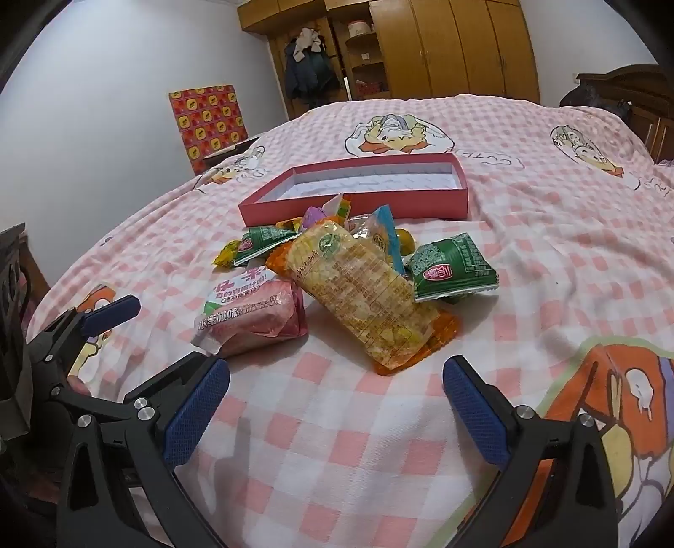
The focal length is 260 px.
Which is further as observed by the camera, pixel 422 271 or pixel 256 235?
pixel 256 235

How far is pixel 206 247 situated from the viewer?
0.954ft

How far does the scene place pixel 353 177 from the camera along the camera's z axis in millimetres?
405

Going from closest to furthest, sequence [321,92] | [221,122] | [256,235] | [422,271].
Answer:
[422,271] < [256,235] < [221,122] < [321,92]

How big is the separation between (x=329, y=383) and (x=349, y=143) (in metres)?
0.597

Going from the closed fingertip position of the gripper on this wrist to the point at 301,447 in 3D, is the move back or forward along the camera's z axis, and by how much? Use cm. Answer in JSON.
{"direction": "back", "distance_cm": 2.8}

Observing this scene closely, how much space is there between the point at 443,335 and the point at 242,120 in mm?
2866

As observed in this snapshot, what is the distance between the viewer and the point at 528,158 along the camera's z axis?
0.373m

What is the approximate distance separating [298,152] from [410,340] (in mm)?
594

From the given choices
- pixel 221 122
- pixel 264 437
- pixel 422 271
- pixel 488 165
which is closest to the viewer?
pixel 264 437

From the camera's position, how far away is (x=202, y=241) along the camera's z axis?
315mm

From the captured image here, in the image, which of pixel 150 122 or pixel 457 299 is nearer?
pixel 457 299

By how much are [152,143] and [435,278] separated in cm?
206.5

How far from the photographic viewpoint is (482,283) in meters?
0.126

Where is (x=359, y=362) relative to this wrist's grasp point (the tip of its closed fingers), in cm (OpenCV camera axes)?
(1.1, 0.6, 0.4)

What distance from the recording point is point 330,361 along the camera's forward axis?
5.34 inches

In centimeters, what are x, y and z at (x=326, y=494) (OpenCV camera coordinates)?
(-0.4, 8.8, 8.2)

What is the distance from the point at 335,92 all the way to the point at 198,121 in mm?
1742

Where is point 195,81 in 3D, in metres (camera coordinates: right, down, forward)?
(-1.243, -1.771, 1.494)

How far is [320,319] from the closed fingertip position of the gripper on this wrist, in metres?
0.032

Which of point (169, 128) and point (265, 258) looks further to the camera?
point (169, 128)

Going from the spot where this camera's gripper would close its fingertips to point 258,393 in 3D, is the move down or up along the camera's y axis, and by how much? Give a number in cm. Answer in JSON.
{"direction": "down", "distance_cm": 2.3}

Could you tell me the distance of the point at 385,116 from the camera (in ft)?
2.054

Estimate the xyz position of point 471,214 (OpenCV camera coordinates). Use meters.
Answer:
(0.138, -0.070, 0.234)

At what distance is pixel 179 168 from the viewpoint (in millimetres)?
1591

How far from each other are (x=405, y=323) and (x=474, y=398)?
5.7 centimetres

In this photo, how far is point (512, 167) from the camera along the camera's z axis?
13.58 inches
